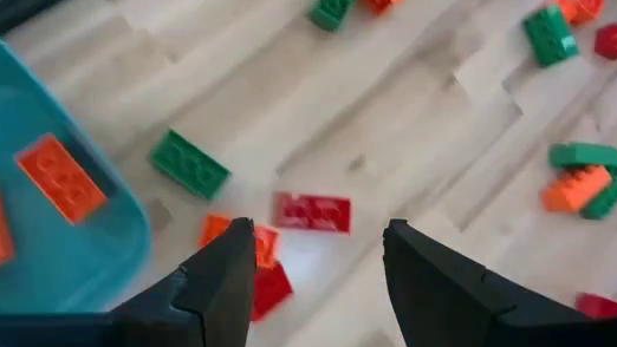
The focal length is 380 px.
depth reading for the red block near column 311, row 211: 33.9 centimeters
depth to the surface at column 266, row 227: 32.5 centimeters
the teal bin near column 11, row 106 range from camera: 29.2 centimeters
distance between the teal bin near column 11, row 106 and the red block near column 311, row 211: 26.2 centimeters
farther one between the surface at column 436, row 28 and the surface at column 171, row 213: the surface at column 436, row 28
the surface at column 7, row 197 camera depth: 28.6 centimeters
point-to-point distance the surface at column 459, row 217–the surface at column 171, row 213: 28.5 centimeters
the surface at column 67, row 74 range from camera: 31.2 centimeters
